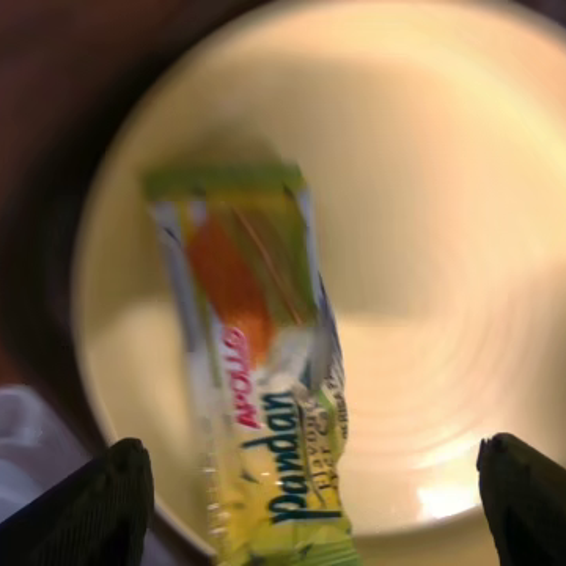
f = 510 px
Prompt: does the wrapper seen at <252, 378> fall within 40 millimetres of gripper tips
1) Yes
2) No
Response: 2)

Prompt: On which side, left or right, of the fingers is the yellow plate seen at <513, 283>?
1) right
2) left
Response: 1)

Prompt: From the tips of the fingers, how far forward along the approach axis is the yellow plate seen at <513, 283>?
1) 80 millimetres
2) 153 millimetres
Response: 1)

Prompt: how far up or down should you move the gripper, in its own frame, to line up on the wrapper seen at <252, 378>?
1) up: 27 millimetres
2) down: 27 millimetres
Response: 2)

